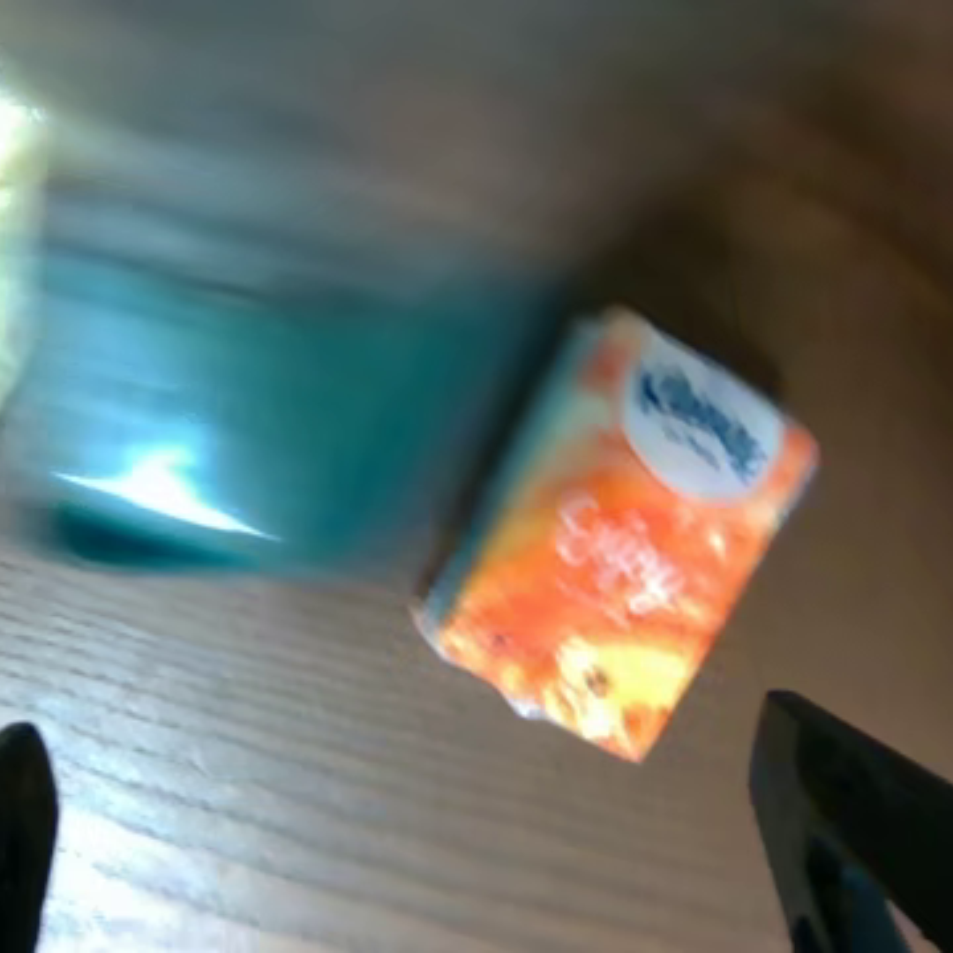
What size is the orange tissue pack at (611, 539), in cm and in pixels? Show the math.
Physical size: about 7.9 cm
Opposite edges: (514, 708), (713, 362)
Apparent size = sqrt((713 - 514)^2 + (708 - 362)^2) = 399 px
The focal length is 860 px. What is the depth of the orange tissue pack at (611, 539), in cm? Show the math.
Depth = focal length * physical size / apparent size = 860 * 7.9 / 399 = 17.0 cm
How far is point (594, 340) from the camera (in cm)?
17.0
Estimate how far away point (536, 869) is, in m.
0.198
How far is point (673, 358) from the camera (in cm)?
16.7
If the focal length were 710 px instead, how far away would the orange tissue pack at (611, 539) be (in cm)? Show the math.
Depth = focal length * physical size / apparent size = 710 * 7.9 / 399 = 14.1 cm
